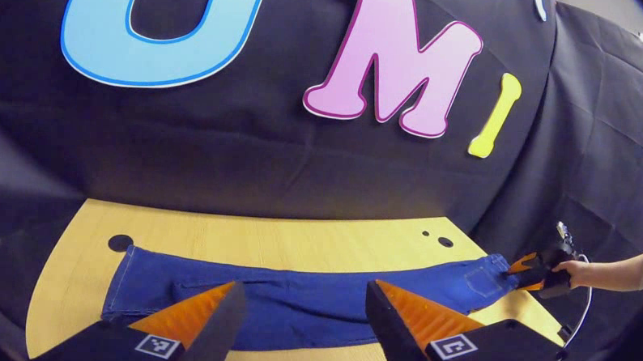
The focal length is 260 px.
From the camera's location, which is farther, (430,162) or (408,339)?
(430,162)

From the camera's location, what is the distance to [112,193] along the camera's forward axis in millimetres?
426

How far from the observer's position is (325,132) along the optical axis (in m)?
0.462

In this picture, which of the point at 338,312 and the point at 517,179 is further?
the point at 517,179

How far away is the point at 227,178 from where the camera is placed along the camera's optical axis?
1.559 feet

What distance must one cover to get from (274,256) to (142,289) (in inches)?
11.19

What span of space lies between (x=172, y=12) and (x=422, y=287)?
74.9 cm

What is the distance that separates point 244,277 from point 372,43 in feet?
1.693

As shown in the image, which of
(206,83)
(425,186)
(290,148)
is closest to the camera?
(206,83)

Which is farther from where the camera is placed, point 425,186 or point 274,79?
point 425,186

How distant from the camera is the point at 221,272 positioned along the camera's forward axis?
425 mm

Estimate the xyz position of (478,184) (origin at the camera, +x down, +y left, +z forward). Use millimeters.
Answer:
(20, -549, 790)

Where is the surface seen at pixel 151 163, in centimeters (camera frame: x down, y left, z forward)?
(-3.3, 30.9, 39.9)

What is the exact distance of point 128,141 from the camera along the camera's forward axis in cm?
34.9

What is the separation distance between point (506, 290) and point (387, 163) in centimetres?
55.6

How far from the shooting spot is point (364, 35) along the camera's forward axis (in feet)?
1.156

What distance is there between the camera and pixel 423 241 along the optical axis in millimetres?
734

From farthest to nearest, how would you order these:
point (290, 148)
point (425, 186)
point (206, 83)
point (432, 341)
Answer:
point (425, 186) → point (290, 148) → point (206, 83) → point (432, 341)

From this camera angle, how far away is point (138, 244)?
1.329ft

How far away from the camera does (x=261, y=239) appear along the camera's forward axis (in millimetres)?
553

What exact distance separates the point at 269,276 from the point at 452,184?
60.6 cm

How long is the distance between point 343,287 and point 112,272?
0.448 meters

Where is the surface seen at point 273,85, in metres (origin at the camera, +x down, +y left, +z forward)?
(-0.167, 0.074, 0.370)
